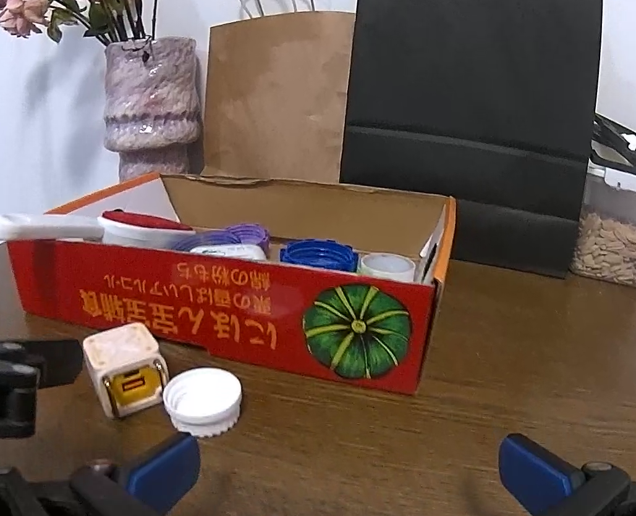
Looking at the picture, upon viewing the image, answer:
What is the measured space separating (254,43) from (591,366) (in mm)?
511

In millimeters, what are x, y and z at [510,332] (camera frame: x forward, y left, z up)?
(324, -146, -54)

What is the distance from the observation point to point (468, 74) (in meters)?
0.42

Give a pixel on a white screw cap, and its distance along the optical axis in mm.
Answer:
[203, 399], 221 mm

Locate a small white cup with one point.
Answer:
[387,265]

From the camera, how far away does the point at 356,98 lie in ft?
1.52

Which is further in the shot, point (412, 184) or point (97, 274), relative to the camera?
point (412, 184)

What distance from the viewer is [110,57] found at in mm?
515

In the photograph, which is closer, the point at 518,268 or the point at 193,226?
the point at 518,268

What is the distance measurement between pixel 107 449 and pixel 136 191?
32.9cm

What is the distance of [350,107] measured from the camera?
1.537 feet

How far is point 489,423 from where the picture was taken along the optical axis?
0.23m

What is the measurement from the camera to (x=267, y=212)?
19.23 inches

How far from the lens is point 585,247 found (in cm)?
43.8

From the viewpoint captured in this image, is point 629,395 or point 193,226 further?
point 193,226

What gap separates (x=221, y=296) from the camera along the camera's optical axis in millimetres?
260

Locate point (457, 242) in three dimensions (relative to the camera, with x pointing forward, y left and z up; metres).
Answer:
(0.468, -0.146, 0.018)

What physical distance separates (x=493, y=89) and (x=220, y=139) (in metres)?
0.34

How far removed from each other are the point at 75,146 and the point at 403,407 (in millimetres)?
755
